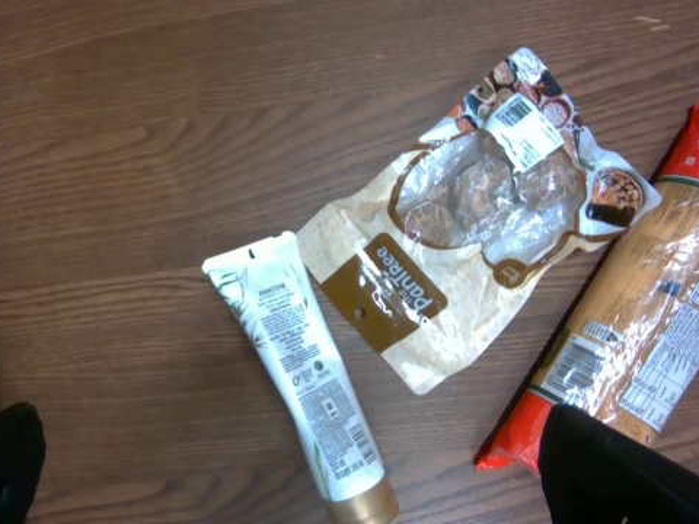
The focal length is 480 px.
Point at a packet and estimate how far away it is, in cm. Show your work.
Pixel: (430, 252)
Edges: (353, 322), (584, 125)
Apparent span = √((584 - 353)² + (322 - 125)²) = 304 px
Physical span ≈ 21.7 cm
Depth = focal length × physical span / apparent span = 480 × 21.7 / 304 = 34.3 cm
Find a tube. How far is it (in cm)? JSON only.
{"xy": [258, 275], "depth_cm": 34.5}
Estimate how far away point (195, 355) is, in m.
0.373
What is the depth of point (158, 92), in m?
0.398
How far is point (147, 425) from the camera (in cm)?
37.1
